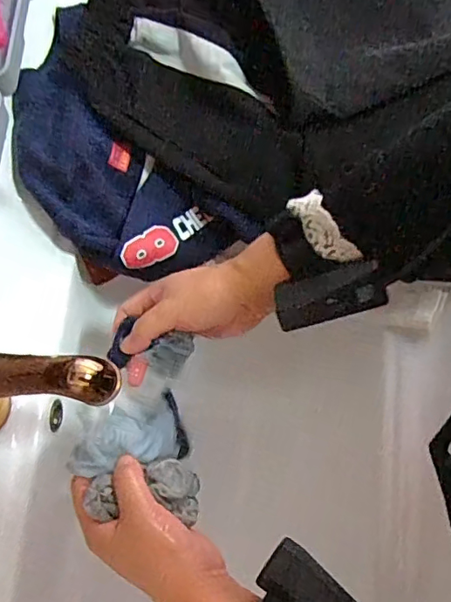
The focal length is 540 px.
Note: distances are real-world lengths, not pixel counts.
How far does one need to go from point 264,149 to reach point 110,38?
0.621ft

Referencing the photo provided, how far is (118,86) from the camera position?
54.0 cm

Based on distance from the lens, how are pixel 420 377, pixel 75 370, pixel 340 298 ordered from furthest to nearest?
pixel 420 377 > pixel 340 298 > pixel 75 370

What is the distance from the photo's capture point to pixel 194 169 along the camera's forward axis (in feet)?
1.74

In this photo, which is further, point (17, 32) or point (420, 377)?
point (420, 377)

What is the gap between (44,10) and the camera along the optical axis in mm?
584

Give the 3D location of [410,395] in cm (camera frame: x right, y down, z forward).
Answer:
(16.5, 8.7, 50.1)

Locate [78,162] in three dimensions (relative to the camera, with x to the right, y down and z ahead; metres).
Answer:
(-0.140, -0.130, 0.521)

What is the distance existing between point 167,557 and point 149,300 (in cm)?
21.4

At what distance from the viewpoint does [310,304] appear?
0.37 meters

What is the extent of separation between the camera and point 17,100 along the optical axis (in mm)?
516

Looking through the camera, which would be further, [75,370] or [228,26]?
[228,26]

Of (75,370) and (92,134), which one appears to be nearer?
(75,370)

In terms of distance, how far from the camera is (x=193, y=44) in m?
0.53

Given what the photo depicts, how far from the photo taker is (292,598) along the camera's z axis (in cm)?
32.2

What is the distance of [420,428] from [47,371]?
333mm

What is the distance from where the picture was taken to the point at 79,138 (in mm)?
525

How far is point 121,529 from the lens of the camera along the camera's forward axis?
1.096 feet

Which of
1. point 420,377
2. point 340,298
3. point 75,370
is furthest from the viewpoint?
point 420,377

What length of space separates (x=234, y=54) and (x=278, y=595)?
1.465ft

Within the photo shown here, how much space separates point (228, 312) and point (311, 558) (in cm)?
18.1

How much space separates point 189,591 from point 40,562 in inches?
8.00

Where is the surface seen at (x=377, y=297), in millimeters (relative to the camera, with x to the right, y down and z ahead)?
(97, -1, 365)
